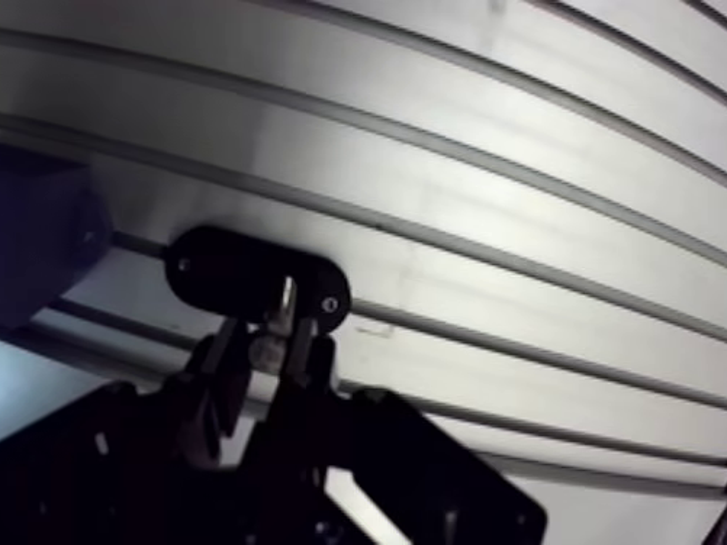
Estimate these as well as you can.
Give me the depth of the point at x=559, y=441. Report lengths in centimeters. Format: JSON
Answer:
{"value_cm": 34.8}
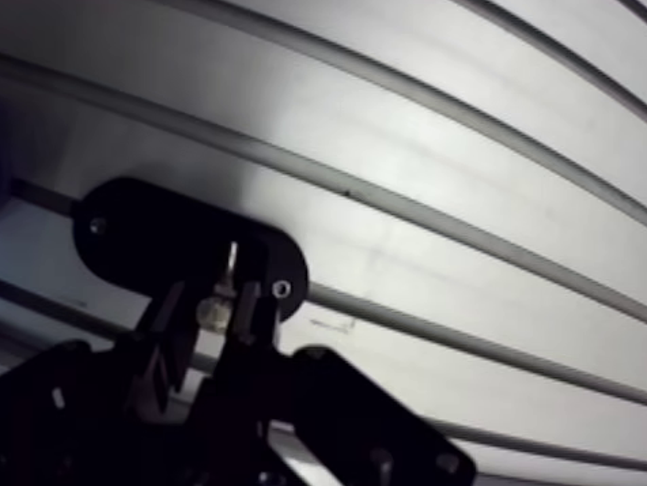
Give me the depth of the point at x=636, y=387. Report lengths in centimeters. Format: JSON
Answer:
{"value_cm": 28.7}
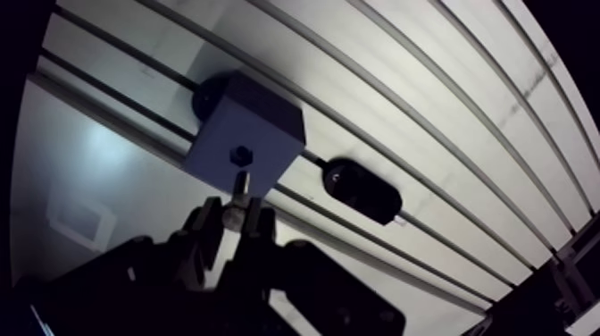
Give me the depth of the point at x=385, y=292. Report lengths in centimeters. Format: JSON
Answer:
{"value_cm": 47.0}
